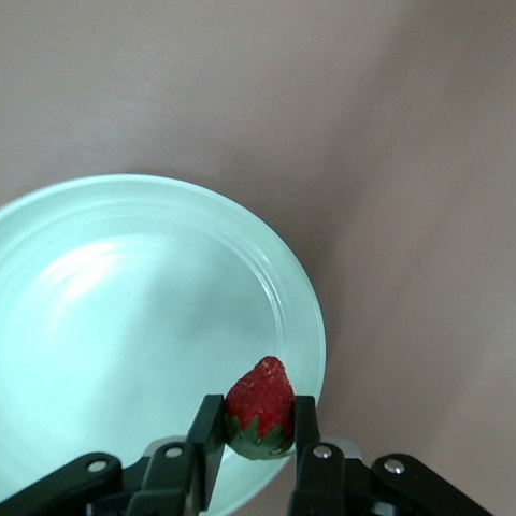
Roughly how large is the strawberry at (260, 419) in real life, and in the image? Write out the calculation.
Physical span ~ 3.4 cm
Endpoints: (257, 363), (263, 458)
Span in the image = sqrt((263 - 257)**2 + (458 - 363)**2) = 95 px
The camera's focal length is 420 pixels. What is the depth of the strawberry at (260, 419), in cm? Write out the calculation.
Distance = focal length * physical span / span in the image = 420 * 3.4 / 95 = 15.0 cm
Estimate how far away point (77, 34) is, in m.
0.197
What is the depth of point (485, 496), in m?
0.317
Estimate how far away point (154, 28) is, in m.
0.205
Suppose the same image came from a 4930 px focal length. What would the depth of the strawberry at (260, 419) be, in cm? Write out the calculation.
Distance = focal length * physical span / span in the image = 4930 * 3.4 / 95 = 176.4 cm
